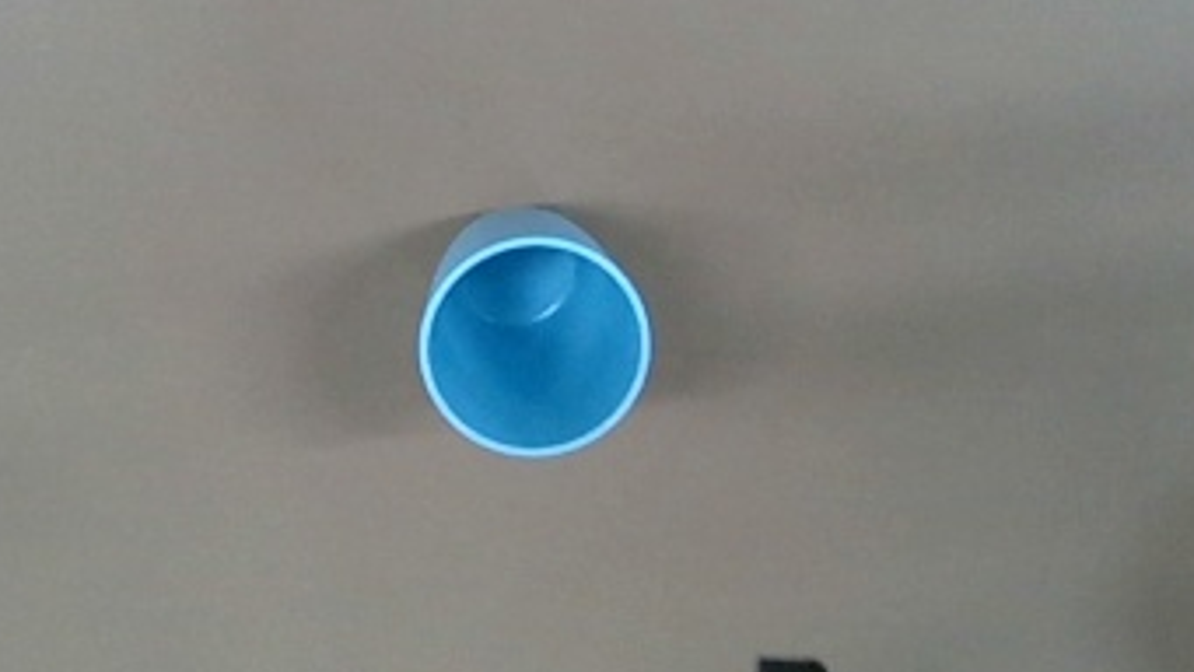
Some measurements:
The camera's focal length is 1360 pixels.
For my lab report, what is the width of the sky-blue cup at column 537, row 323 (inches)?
Around 3.3 in, I'd say.
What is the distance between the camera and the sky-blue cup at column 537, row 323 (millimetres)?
The camera is 559 mm from the sky-blue cup at column 537, row 323.
